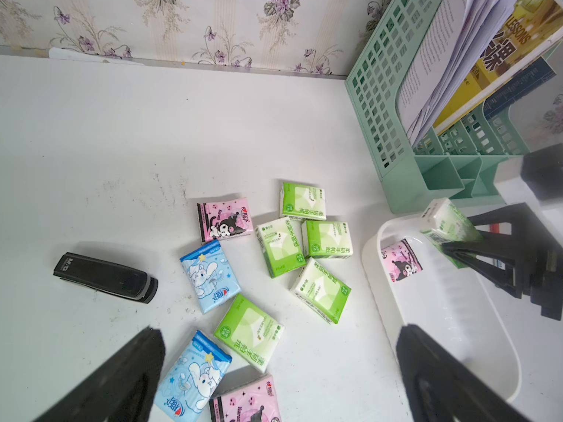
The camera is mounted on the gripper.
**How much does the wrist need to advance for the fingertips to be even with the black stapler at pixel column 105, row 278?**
about 14.9 cm

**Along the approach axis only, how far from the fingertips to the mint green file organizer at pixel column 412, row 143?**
about 35.9 cm

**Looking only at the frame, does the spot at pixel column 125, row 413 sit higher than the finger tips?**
nope

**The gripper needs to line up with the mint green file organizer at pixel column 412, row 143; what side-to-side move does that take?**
right 22.5 cm

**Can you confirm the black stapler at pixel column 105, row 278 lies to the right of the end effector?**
nope

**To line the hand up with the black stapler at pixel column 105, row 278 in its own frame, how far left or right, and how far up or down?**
left 19.8 cm, down 11.6 cm

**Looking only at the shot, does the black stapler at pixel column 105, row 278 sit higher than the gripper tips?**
yep

